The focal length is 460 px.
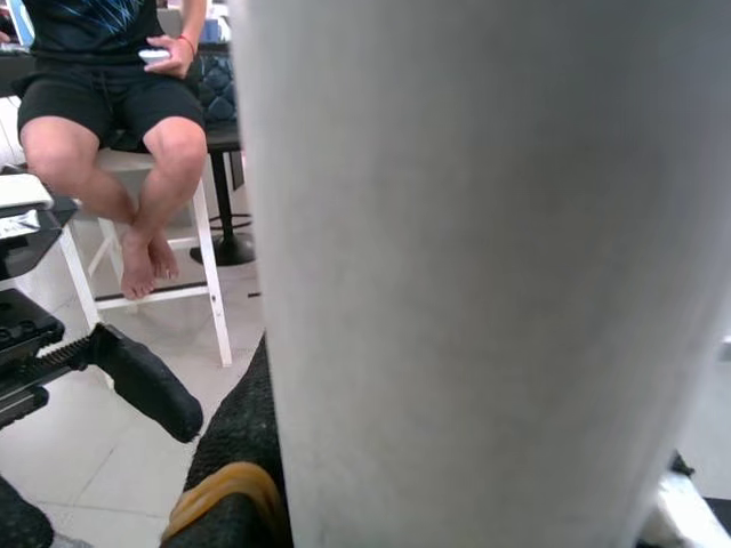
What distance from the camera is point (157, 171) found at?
3.492ft

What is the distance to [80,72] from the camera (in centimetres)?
102.5

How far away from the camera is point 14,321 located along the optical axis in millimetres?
196

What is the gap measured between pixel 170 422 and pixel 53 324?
0.069m

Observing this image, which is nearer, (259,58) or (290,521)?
(259,58)

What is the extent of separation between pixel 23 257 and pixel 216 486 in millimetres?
185

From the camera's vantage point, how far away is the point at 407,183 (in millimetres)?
44

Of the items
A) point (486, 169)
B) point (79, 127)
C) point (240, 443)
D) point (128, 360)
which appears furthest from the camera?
point (79, 127)

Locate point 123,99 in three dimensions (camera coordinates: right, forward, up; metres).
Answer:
(-0.570, 1.077, 0.395)

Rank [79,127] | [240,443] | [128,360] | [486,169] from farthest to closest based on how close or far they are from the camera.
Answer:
[79,127]
[128,360]
[240,443]
[486,169]

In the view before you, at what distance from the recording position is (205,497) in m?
0.060

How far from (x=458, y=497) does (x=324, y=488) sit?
18mm

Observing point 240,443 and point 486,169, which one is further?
point 240,443

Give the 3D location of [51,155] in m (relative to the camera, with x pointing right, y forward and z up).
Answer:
(-0.640, 0.932, 0.228)

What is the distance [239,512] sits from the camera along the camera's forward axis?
0.199ft

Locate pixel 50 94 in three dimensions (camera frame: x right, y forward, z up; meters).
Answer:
(-0.671, 0.975, 0.369)

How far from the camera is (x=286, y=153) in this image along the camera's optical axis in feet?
0.158

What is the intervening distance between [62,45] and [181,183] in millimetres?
371

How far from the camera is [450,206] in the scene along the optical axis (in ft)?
0.144

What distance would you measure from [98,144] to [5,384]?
1000mm

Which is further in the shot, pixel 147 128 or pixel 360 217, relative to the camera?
pixel 147 128

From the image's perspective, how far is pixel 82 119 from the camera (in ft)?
3.274

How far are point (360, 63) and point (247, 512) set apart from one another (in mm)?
57
